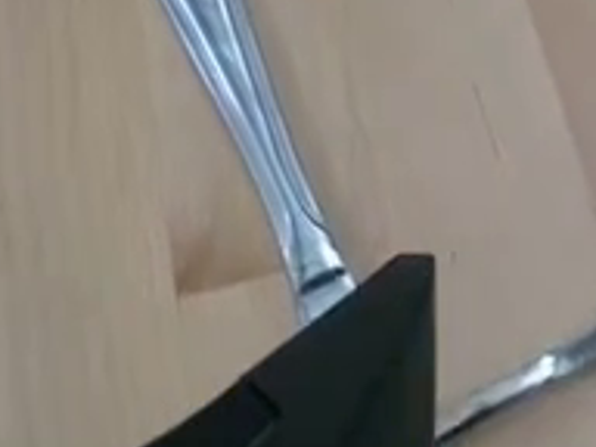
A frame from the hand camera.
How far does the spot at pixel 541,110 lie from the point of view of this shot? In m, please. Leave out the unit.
0.228

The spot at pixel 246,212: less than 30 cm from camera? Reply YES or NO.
YES

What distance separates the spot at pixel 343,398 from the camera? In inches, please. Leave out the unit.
2.8

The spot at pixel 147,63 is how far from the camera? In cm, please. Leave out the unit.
25.4

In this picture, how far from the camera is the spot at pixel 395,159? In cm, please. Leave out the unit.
23.1

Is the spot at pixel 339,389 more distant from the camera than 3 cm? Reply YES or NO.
YES

